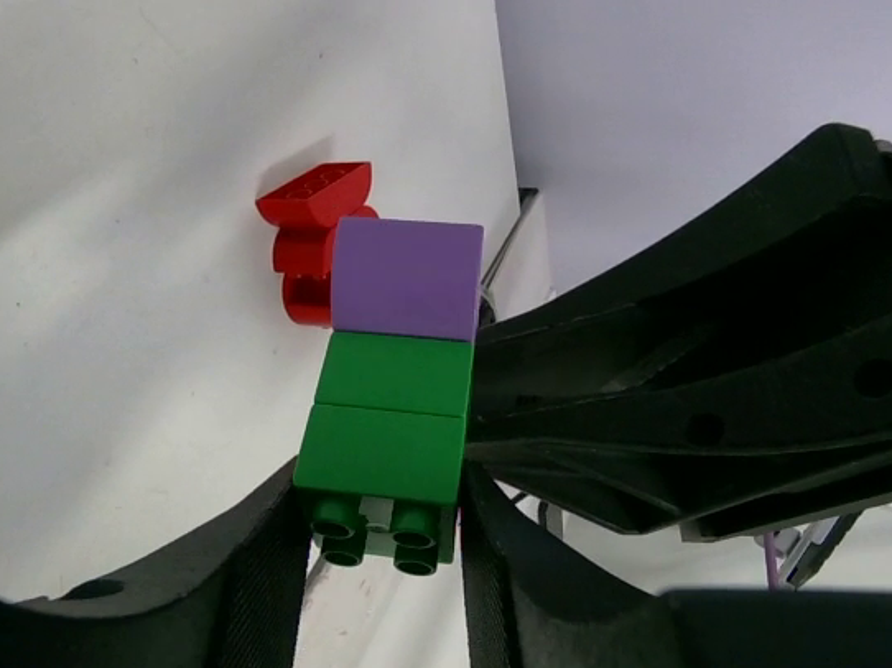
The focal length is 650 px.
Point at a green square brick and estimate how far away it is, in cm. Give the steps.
Location: (357, 449)
Opposite edges: (302, 444), (461, 462)
Span in the image = sqrt((461 - 302)**2 + (462 - 444)**2) = 160 px
Real span ~ 3.1 cm
Distance from the camera = focal length * real span / span in the image = 650 * 3.1 / 160 = 12.6 cm
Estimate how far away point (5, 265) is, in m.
0.21
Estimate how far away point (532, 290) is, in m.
0.73
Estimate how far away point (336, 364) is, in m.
0.14
